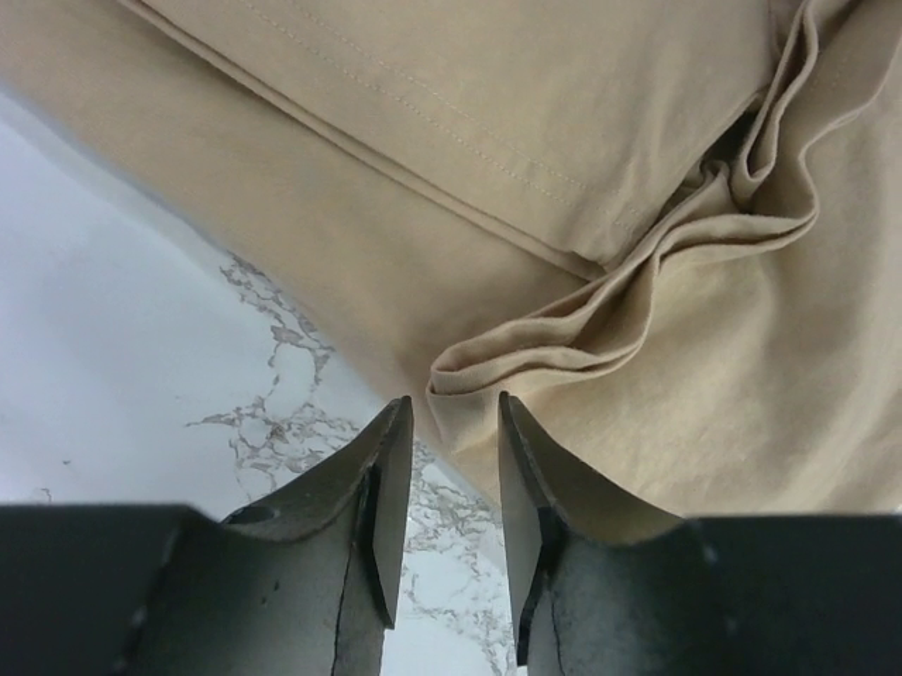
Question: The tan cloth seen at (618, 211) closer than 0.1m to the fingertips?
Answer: yep

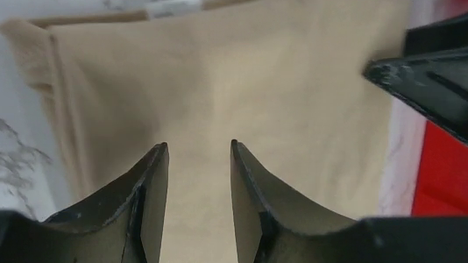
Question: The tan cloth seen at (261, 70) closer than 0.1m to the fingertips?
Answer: yep

